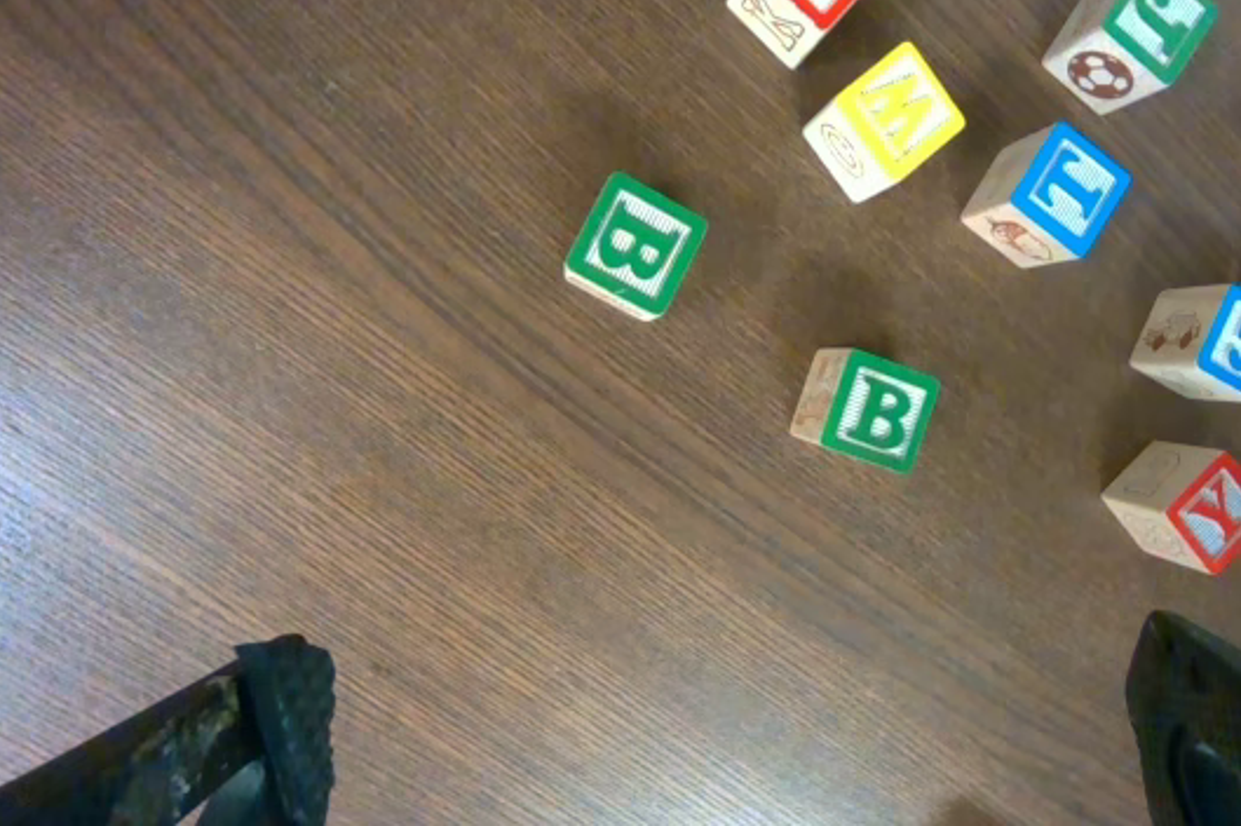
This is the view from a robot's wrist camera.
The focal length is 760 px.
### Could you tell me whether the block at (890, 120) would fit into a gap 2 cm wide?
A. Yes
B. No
B.

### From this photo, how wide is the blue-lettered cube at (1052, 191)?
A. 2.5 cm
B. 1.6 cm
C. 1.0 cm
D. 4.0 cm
D.

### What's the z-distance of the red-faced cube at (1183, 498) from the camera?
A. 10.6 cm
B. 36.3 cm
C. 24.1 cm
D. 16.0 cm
C.

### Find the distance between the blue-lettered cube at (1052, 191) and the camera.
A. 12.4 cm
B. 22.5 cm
B.

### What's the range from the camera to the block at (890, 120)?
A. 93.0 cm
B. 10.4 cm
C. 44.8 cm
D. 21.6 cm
D.

